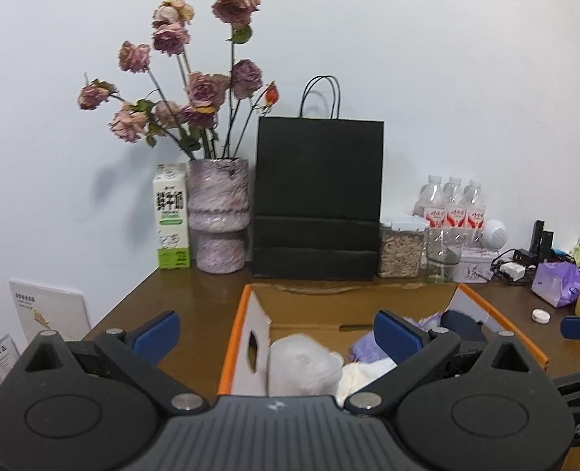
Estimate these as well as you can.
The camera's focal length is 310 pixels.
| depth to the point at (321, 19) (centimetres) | 59 |
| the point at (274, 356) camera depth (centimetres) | 25 |
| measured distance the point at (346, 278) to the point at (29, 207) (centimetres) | 99 |
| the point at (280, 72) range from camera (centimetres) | 63 |
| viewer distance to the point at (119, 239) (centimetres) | 74 |
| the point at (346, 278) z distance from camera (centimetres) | 62 |
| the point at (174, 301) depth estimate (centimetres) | 50 |
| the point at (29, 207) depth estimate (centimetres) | 73 |
